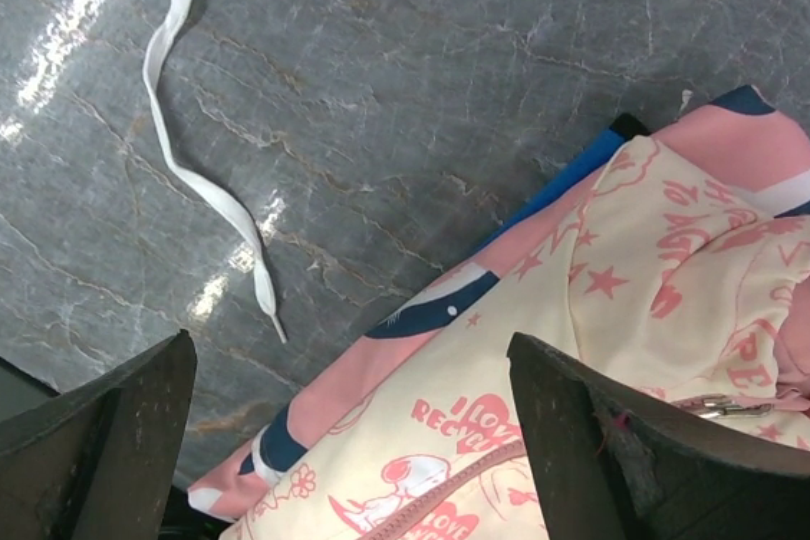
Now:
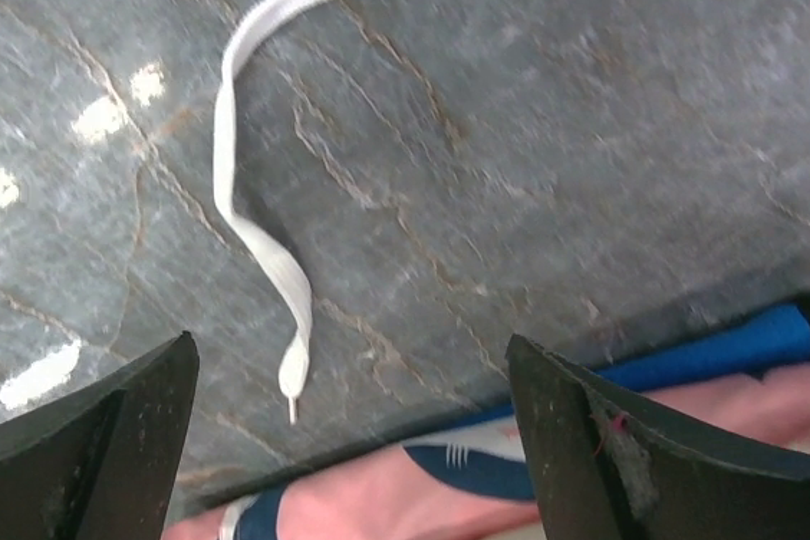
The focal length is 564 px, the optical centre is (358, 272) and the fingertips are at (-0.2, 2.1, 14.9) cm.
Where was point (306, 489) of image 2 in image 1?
[306, 392]
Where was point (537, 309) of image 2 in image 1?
[417, 192]
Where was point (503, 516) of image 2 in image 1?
[427, 338]
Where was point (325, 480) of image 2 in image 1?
[317, 381]
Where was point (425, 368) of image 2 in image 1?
[361, 267]
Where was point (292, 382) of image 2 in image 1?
[268, 302]
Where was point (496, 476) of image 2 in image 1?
[418, 317]
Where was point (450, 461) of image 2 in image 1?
[389, 323]
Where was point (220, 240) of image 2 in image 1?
[184, 197]
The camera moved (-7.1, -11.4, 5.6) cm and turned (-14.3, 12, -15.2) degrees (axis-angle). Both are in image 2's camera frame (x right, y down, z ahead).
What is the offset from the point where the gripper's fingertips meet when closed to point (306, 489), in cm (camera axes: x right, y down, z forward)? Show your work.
Same point in image 1: (306, 392)
Lens distortion: small
Without the rotation = (306, 392) rotated by (14.3, -12, 15.2) degrees = (173, 218)
Disparity in y = 218 - 489 = -271 px
Pixels from centre = 218 - 272 = -54 px
Depth = (focal length · move down - pixels from centre · move ahead) / disparity = (564 · (-11.4) - (-54) · 5.6) / (-271) = (-6429.6 - (-302.4)) / (-271) = -6127.2 / (-271) = 22.6 cm
Right of the camera = (x - centre x) · depth / focal length = (306 - 358) · 22.6 / 564 = -2.1 cm
Down from the camera = (y - centre y) · depth / focal length = (489 - 272) · 22.6 / 564 = 8.7 cm
Offset = (right, down, depth) - fingertips = (-2.1, 8.7, 22.6) - (-0.2, 2.1, 14.9) = (-1.9, 6.6, 7.7) cm
Would closing now pinch that exact spot? no
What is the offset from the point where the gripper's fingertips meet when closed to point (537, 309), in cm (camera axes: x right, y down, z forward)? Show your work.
Same point in image 1: (417, 192)
Lens distortion: small
Without the rotation = (417, 192) rotated by (14.3, -12, 15.2) degrees = (339, 46)
Disparity in y = 46 - 309 = -263 px
Pixels from centre = 46 - 272 = -226 px
Depth = (focal length · move down - pixels from centre · move ahead) / disparity = (564 · (-11.4) - (-226) · 5.6) / (-263) = (-6429.6 - (-1265.6)) / (-263) = -5164 / (-263) = 19.6 cm
Right of the camera = (x - centre x) · depth / focal length = (537 - 358) · 19.6 / 564 = 6.2 cm
Down from the camera = (y - centre y) · depth / focal length = (309 - 272) · 19.6 / 564 = 1.3 cm
Offset = (right, down, depth) - fingertips = (6.2, 1.3, 19.6) - (-0.2, 2.1, 14.9) = (6.4, -0.8, 4.7) cm
Would closing now pinch that exact spot? no
